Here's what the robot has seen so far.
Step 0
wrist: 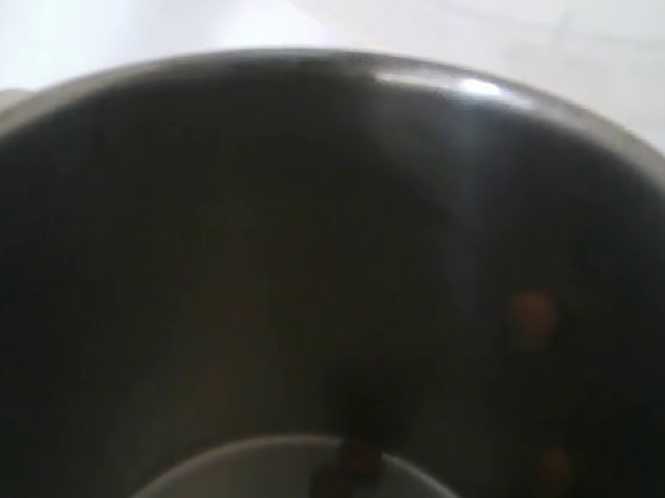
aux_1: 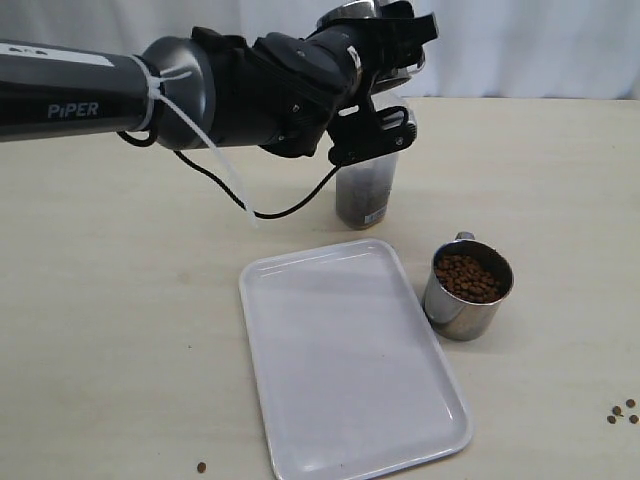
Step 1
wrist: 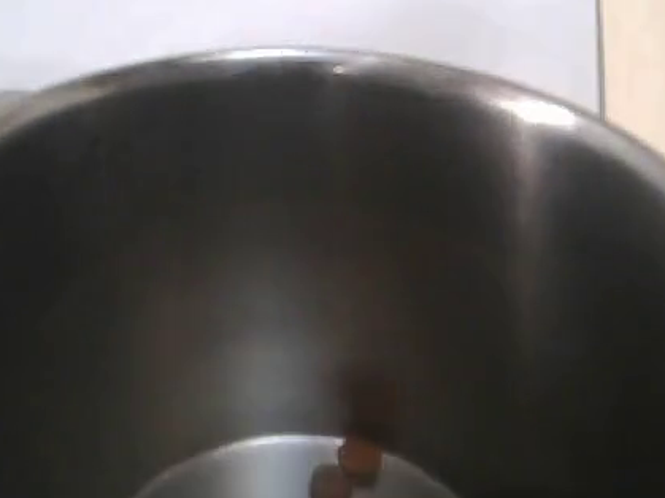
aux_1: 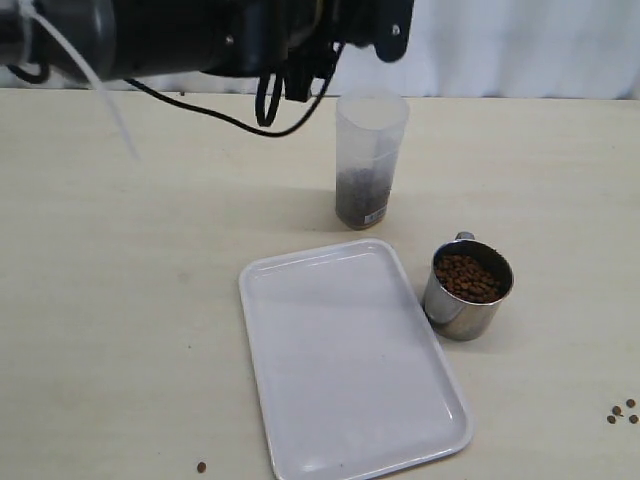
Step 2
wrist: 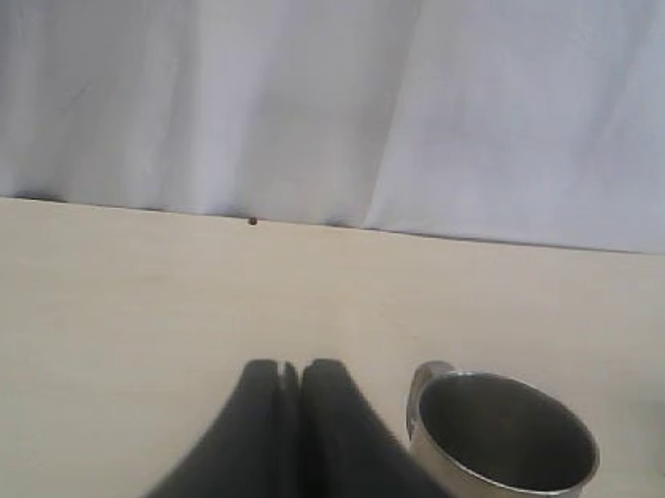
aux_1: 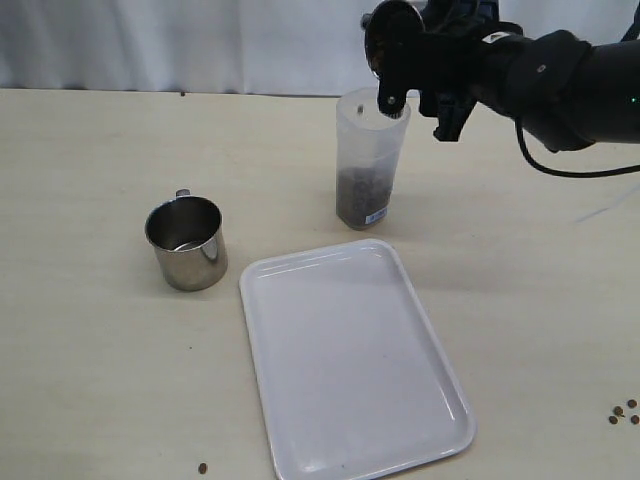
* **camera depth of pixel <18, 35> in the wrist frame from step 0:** 36.7 centimeters
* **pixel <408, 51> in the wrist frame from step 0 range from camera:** 35.9 centimeters
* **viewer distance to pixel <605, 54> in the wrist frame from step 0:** 35.5 centimeters
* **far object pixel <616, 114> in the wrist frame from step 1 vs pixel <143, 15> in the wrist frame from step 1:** pixel <616, 114> in the wrist frame from step 1
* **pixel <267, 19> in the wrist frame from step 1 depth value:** 36.3 centimeters
